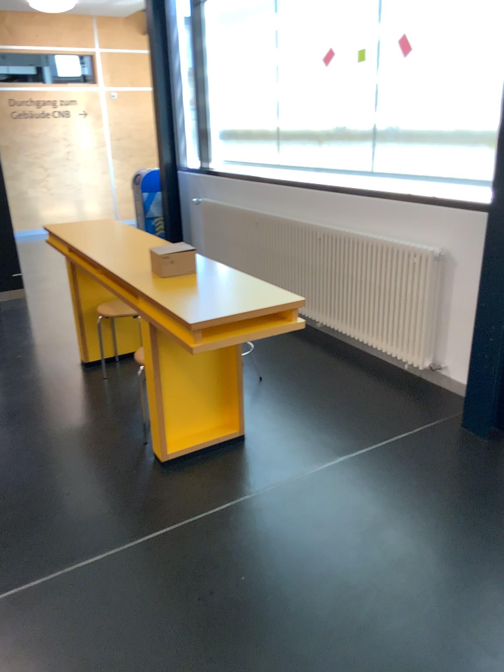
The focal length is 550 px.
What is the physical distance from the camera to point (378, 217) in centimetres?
356

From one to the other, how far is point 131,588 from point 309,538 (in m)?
0.70

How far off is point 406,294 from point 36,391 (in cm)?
236

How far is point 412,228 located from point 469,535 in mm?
1833

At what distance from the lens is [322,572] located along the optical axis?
202 cm

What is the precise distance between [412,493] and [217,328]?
1.16 meters

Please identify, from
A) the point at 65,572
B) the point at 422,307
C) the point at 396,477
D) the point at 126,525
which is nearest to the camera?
the point at 65,572

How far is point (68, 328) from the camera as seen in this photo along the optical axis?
445cm

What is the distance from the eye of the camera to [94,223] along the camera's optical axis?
3926 millimetres

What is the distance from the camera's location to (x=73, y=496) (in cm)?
247

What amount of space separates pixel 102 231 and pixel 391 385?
6.91ft

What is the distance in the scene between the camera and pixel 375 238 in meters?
3.55

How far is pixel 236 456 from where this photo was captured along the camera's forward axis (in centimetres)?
274

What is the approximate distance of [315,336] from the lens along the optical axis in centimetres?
420

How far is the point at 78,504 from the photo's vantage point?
2420 millimetres

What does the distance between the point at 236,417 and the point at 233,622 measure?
1.21 m

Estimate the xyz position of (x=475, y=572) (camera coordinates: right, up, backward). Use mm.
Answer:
(815, -886, -2014)

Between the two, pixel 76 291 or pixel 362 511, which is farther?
pixel 76 291

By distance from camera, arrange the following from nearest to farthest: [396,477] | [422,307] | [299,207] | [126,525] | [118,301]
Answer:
[126,525], [396,477], [422,307], [118,301], [299,207]

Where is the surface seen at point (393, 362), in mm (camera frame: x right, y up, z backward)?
(944, -222, -3660)

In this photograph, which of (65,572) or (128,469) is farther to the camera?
(128,469)

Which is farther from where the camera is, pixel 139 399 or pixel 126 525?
pixel 139 399

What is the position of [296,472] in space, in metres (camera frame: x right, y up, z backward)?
(0.22, -0.68, -2.61)
